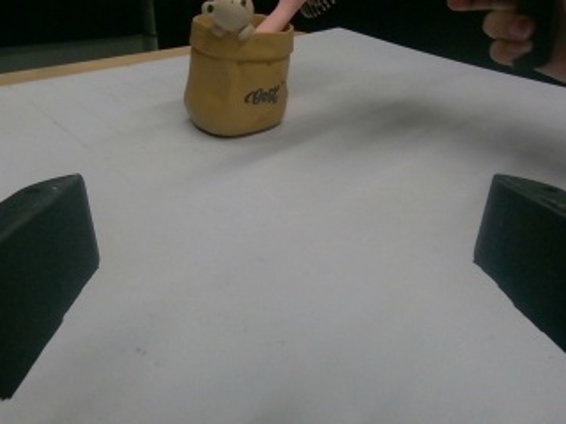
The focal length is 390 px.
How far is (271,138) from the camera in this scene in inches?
12.23

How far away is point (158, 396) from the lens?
0.441ft

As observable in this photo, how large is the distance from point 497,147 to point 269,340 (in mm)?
291

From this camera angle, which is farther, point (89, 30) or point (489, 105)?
point (89, 30)

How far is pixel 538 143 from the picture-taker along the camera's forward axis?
1.184 ft

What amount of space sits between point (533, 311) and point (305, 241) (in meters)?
0.140

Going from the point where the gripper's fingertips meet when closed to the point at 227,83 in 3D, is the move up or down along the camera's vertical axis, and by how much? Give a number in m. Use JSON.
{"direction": "up", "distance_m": 0.088}

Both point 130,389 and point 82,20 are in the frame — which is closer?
point 130,389

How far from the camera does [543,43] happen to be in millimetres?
287

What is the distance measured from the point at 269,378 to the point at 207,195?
0.413ft

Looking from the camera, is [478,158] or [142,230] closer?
[142,230]

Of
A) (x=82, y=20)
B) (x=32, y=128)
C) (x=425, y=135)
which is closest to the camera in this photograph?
(x=32, y=128)

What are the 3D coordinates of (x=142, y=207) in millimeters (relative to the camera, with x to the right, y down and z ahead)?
(-82, -3, 221)

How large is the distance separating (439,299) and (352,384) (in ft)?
0.228

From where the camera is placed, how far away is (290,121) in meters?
0.345

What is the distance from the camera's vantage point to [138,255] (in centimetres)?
19.0

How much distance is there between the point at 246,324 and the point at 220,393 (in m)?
0.032

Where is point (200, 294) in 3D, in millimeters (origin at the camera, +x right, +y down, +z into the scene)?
(-38, 38, 175)

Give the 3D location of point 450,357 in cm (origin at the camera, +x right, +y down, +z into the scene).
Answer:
(7.0, 6.1, 16.3)

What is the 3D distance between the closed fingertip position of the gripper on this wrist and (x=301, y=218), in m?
0.123

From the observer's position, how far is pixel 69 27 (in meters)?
1.491

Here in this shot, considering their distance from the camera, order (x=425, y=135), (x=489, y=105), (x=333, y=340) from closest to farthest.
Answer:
(x=333, y=340), (x=425, y=135), (x=489, y=105)

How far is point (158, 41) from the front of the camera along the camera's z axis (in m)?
1.697

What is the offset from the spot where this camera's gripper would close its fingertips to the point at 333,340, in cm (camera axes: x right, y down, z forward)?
(2.1, 5.9, 5.6)

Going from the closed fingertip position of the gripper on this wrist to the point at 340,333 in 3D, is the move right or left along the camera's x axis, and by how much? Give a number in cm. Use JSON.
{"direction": "right", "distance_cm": 2.4}

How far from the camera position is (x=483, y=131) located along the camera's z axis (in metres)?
0.370

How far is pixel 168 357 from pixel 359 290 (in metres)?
0.093
